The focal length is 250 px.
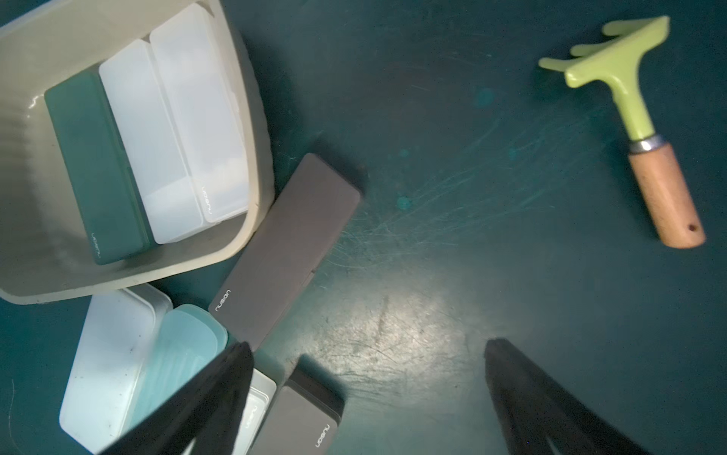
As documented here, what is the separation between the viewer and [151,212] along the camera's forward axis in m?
0.273

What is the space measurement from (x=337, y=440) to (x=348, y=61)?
38.0 cm

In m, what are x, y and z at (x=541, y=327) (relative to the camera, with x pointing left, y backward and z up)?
(-0.171, -0.243, -0.097)

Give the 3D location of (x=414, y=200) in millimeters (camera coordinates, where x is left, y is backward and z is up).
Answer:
(-52, -255, 18)

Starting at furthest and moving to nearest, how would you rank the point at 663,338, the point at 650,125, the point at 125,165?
the point at 125,165 → the point at 663,338 → the point at 650,125

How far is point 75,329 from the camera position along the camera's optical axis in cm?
32.4

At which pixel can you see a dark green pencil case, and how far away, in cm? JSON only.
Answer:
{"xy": [94, 170], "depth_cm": 28.2}

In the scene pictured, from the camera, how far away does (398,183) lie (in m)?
0.257

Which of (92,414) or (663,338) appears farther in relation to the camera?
(92,414)

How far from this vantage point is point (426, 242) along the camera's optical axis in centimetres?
25.6

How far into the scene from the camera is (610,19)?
0.722 ft

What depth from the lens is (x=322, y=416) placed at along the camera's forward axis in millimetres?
260

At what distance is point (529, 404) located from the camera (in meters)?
0.073

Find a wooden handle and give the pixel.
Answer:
(666, 196)

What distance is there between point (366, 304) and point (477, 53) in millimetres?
253

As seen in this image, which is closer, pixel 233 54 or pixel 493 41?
pixel 233 54

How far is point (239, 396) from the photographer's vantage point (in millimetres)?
91

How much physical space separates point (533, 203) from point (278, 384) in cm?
32.3

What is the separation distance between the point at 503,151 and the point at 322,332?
252 millimetres
